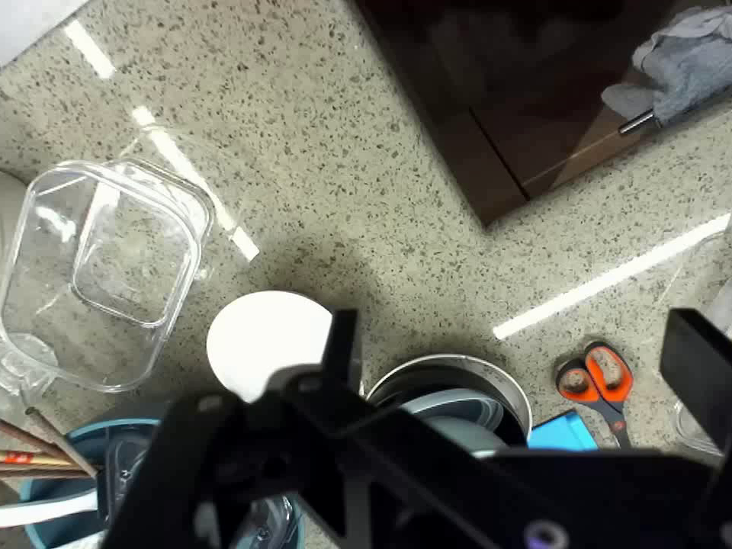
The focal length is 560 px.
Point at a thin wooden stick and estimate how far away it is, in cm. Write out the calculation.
Pixel: (33, 412)
Opposite edges: (28, 407), (95, 475)
Span in the image = sqrt((95 - 28)**2 + (475 - 407)**2) = 95 px
Real span ~ 8.4 cm
Distance = focal length * real span / span in the image = 560 * 8.4 / 95 = 49.5 cm
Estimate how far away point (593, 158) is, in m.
0.52
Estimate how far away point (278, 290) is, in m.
0.54
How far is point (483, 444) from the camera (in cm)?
48.4
